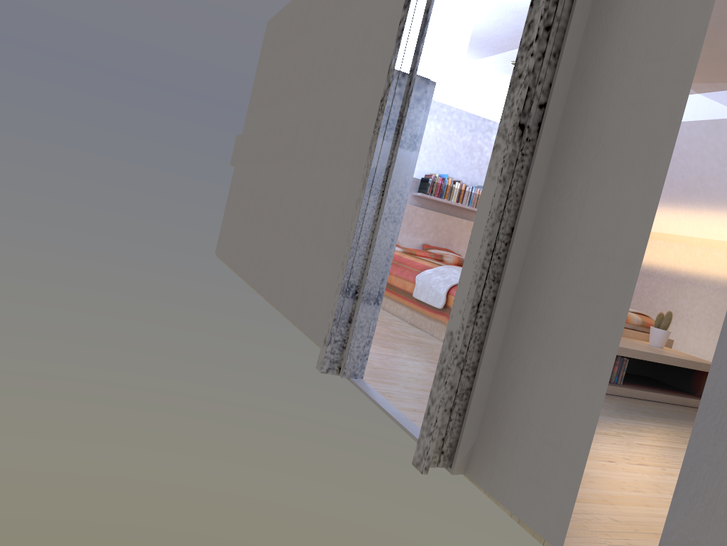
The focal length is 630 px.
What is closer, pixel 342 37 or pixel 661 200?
pixel 342 37

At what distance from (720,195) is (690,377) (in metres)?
2.09

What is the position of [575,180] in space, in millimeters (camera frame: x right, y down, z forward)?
(583, -253, 1732)

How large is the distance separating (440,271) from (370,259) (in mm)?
2085

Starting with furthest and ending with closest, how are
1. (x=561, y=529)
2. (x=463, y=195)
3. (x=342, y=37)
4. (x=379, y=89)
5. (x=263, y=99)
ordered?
(x=463, y=195), (x=263, y=99), (x=342, y=37), (x=379, y=89), (x=561, y=529)

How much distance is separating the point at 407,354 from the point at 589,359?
2.06 metres

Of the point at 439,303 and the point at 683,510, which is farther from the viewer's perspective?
the point at 439,303

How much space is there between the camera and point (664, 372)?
4.64 m

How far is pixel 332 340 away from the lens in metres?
2.70

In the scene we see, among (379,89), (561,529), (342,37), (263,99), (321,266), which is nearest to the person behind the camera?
(561,529)

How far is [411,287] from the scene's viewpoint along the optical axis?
4.83 metres

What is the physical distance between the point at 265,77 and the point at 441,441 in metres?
4.74

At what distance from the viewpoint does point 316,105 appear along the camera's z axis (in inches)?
164

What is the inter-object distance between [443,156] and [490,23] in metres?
2.51

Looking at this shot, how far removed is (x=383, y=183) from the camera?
2.67 metres

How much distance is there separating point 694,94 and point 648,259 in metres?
2.01

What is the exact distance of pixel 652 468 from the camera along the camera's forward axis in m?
2.48

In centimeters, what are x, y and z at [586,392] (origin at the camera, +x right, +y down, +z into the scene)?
(55, 29, 155)

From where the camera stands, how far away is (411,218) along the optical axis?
7152 millimetres

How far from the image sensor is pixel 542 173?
1846 millimetres

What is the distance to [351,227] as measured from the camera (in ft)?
8.89

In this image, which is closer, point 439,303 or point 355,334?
point 355,334

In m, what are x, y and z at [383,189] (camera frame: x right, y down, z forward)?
(0.08, -0.35, 2.67)
